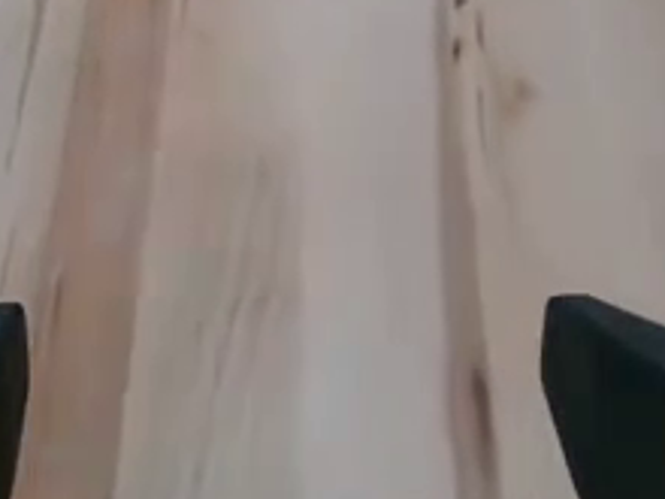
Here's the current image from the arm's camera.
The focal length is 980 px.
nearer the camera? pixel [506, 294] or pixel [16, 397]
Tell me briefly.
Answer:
Of pixel [506, 294] and pixel [16, 397], the camera is closer to pixel [16, 397].
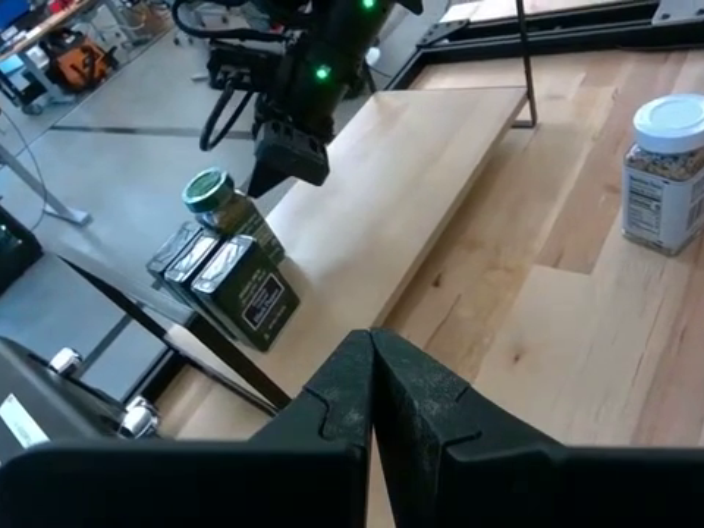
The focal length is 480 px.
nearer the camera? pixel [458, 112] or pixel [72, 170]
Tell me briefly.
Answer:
Of pixel [458, 112] and pixel [72, 170], the camera is closer to pixel [458, 112].
